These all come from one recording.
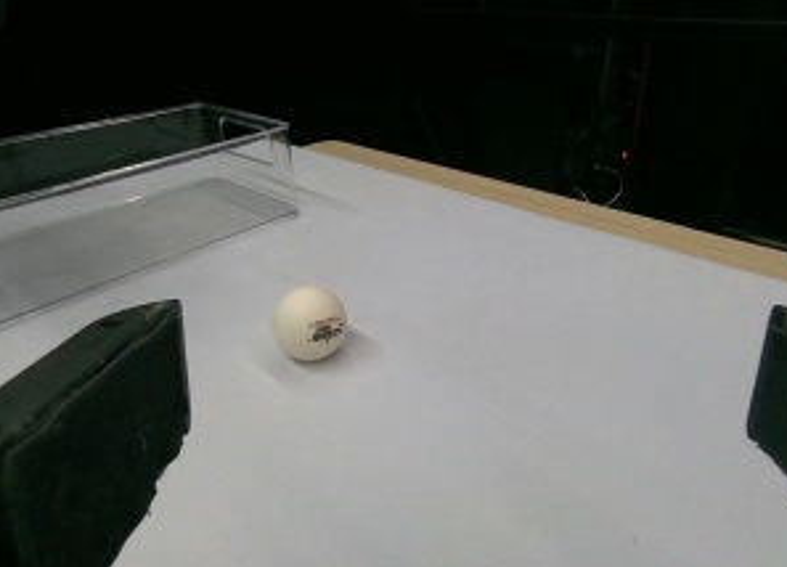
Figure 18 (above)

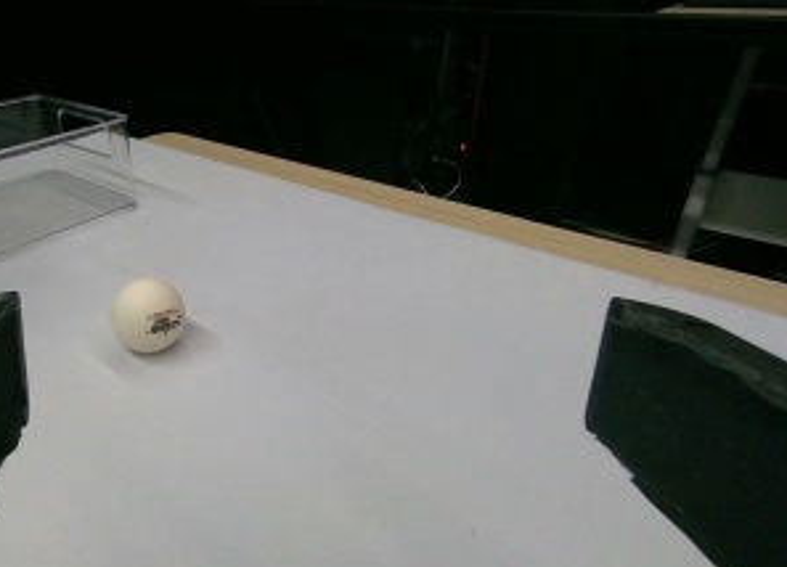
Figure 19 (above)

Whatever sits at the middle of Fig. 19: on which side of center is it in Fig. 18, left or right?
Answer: right
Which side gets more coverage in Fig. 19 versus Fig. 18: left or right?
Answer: right
